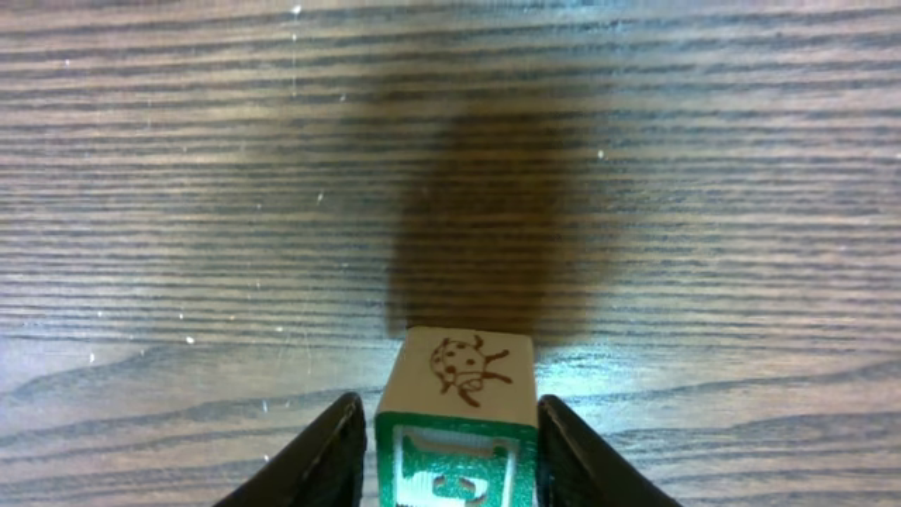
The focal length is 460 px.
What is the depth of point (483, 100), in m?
0.090
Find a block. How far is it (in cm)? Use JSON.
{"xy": [458, 413], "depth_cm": 8.2}
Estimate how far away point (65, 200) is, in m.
0.110
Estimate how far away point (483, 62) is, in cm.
8.8
